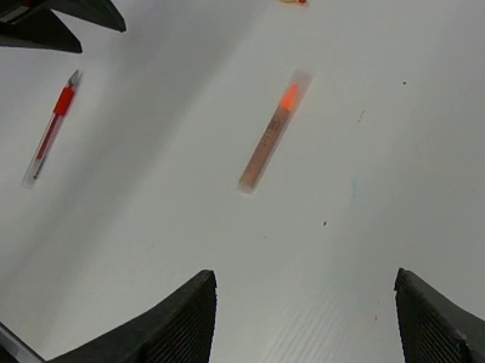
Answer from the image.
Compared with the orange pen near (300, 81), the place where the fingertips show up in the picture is lower.
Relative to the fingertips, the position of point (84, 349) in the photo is lower.
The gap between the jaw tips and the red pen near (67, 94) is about 0.44 meters.
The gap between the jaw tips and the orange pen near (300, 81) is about 0.30 meters.
